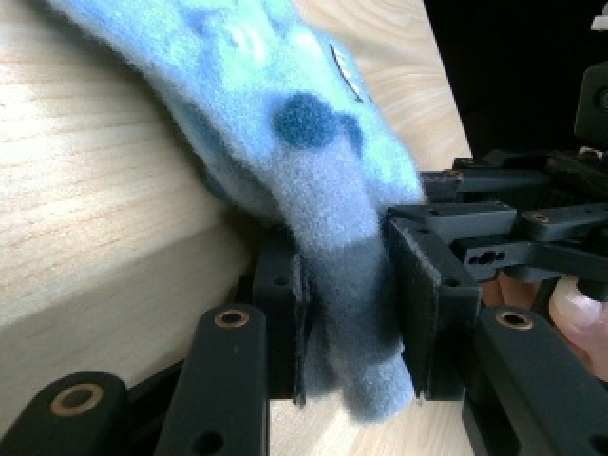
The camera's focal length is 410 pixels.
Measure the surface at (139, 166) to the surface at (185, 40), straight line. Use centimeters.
3 centimeters
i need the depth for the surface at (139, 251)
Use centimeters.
8 centimeters
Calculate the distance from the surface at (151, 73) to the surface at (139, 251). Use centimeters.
3 centimeters
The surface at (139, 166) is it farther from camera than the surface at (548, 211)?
no
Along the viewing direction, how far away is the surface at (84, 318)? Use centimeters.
7 centimeters
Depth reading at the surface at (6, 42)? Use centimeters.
7 centimeters
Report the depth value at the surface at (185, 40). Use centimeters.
7 centimeters
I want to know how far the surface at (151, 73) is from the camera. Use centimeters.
7 centimeters
